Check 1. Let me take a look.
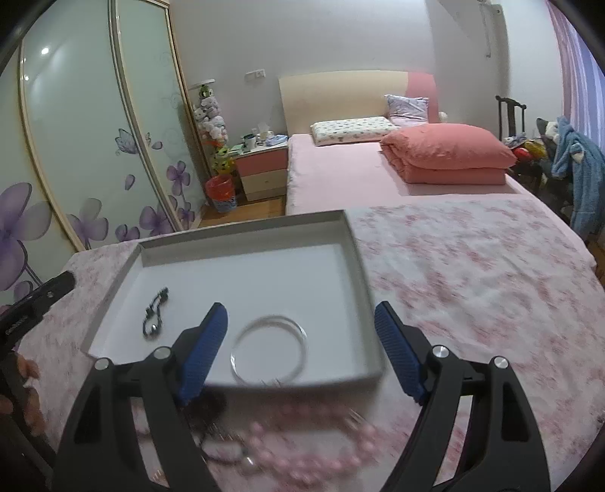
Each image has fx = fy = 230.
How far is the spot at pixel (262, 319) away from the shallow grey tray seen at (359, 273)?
10.6 cm.

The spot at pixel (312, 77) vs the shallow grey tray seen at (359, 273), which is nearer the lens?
The shallow grey tray seen at (359, 273).

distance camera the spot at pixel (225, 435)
13.1 cm.

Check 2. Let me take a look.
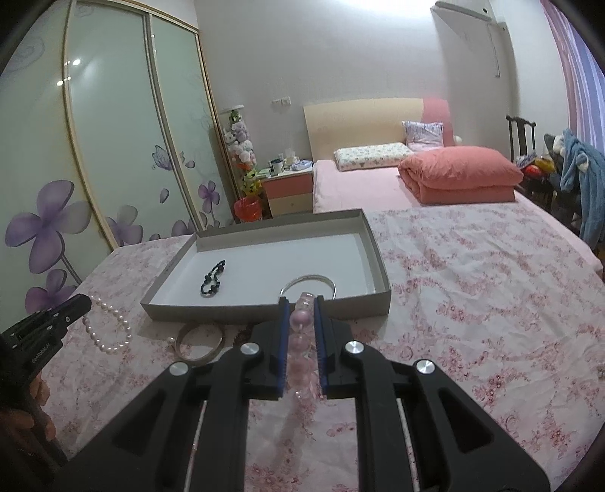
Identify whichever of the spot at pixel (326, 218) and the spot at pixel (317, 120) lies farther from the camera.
The spot at pixel (317, 120).

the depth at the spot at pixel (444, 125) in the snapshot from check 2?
176.3 cm.

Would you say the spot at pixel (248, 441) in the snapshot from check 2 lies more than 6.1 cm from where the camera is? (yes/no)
Yes.

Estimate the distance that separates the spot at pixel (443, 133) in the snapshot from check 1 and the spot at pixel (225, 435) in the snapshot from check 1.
132.2 cm.

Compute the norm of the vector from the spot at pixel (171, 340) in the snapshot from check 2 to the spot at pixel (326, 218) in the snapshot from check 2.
30.9 cm.

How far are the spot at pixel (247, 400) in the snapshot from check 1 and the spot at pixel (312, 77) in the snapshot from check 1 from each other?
216.8 cm.

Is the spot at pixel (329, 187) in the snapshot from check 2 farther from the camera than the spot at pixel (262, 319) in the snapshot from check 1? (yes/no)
Yes.

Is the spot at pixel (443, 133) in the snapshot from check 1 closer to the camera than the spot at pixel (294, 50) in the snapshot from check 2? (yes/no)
Yes.

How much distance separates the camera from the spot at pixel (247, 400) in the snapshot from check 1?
15.7 cm.

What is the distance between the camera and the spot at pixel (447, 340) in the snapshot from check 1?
16.7 cm.

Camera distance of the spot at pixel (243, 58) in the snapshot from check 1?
151.5 cm.

